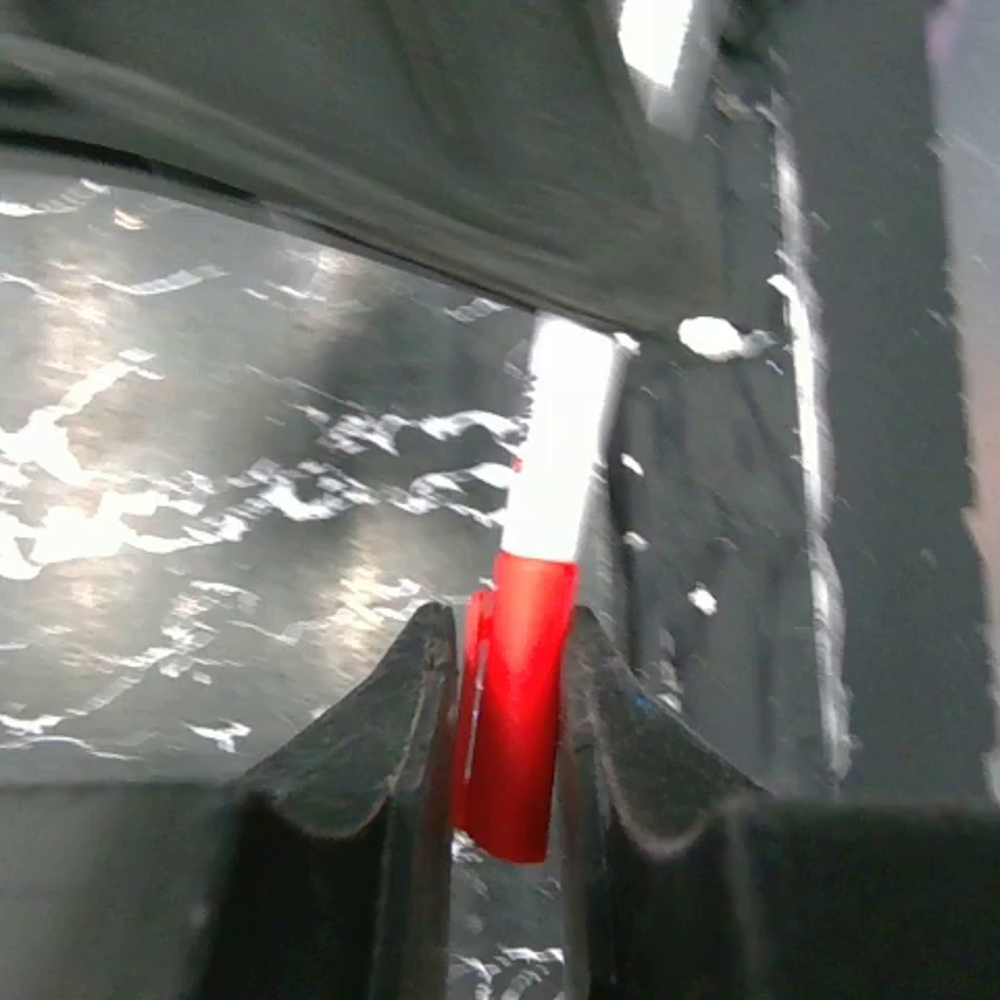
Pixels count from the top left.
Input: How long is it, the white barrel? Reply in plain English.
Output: I'd put the white barrel at 0.031 metres.
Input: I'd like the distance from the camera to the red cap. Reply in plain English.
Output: Depth: 0.117 metres.
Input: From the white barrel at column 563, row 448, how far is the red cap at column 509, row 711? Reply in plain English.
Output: Roughly 0.035 metres in a straight line.
